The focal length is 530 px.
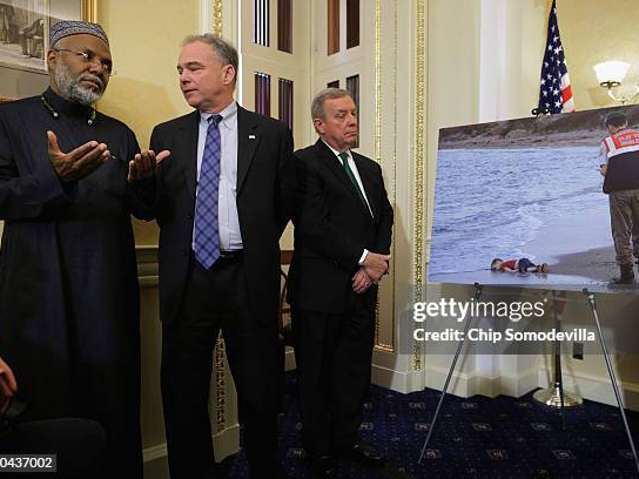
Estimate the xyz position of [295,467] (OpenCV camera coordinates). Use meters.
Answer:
(-0.11, 1.02, 2.37)

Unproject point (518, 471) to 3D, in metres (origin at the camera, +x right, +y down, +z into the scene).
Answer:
(0.87, 1.01, 2.28)

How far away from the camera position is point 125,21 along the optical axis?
82.3 inches

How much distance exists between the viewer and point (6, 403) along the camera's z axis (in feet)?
3.35

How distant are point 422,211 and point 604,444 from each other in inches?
64.6

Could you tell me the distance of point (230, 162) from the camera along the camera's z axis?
1926 millimetres

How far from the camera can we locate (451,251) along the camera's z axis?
2500mm

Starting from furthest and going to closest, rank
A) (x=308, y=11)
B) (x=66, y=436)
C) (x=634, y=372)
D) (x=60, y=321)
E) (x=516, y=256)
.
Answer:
1. (x=308, y=11)
2. (x=634, y=372)
3. (x=516, y=256)
4. (x=60, y=321)
5. (x=66, y=436)

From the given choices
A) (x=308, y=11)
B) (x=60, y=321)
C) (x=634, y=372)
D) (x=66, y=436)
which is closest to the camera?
(x=66, y=436)

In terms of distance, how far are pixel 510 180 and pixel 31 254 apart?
6.31 feet

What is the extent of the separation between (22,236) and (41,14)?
0.80 m

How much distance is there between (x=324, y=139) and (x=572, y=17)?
2.14 metres

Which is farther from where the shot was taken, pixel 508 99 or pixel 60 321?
pixel 508 99

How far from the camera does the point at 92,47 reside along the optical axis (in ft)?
5.46

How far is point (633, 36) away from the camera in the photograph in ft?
10.3

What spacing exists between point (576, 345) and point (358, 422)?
1.75 m

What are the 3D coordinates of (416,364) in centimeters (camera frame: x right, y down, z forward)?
(63, 82, 344)

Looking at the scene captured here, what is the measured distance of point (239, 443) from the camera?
8.37ft

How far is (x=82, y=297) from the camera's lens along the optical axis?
5.48 feet

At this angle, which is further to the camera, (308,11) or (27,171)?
(308,11)

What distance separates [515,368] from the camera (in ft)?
10.8

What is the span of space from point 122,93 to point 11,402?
54.9 inches

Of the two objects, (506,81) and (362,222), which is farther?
(506,81)
